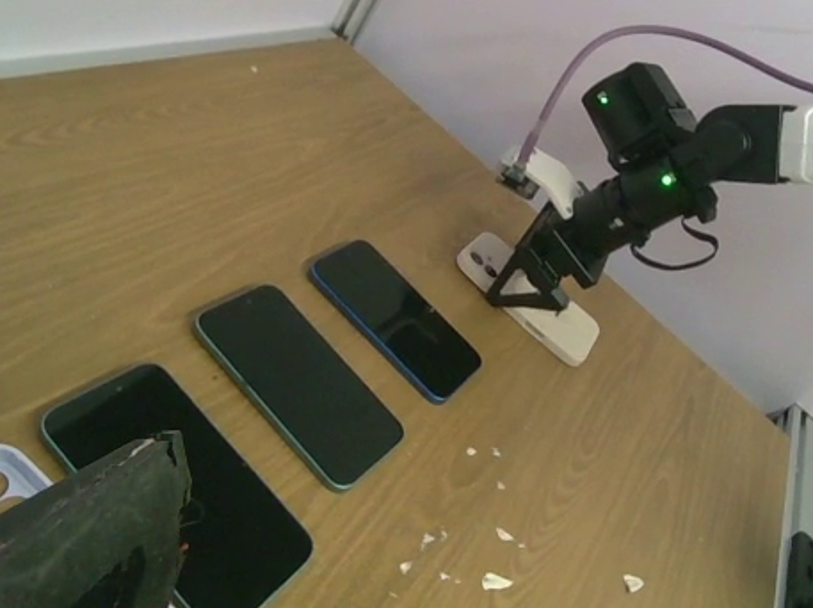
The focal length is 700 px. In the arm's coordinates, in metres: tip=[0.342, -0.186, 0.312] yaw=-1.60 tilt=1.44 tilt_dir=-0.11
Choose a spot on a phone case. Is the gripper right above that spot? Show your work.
Phone case: at (20, 468)
Where the gripper would land: below the image
Gap right in the image ≈ -0.093 m
Gap up in the image ≈ 0.147 m
Image right, in the arm's axes = (cos(yaw), sin(yaw)) = (cos(-1.60), sin(-1.60)) = (-0.029, -1.000)
Image up, in the arm's axes = (-sin(yaw), cos(yaw)) = (1.000, -0.029)
Move = gap right · image right + gap up · image up = -0.093 · (-0.029, -1.000) + 0.147 · (1.000, -0.029) = (0.150, 0.089) m
New position = tip + move = (0.342, -0.186) + (0.150, 0.089) = (0.492, -0.097) m
Length of the move = √(0.150² + 0.089²) = 0.174 m
Lined up (within 0.02 m)? 0.174 ≥ 0.02, so no
